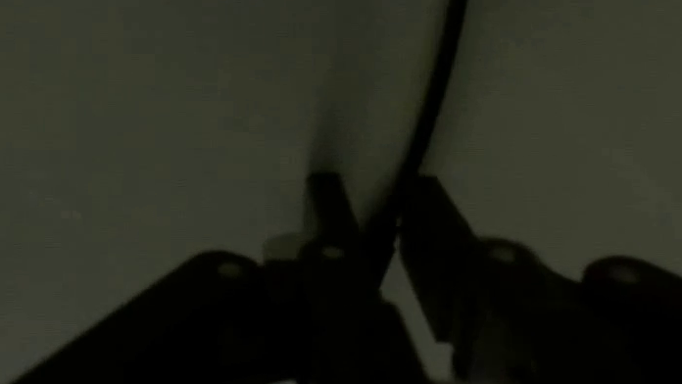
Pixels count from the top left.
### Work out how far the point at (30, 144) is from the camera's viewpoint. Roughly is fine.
15 cm.

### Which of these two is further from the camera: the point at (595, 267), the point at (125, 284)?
The point at (125, 284).

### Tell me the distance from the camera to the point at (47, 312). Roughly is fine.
17 cm.

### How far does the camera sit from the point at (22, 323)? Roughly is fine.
17 cm.

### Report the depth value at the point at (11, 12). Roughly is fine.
14 cm.

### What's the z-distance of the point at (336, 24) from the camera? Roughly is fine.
16 cm.

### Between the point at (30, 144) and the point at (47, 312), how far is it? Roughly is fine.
4 cm.

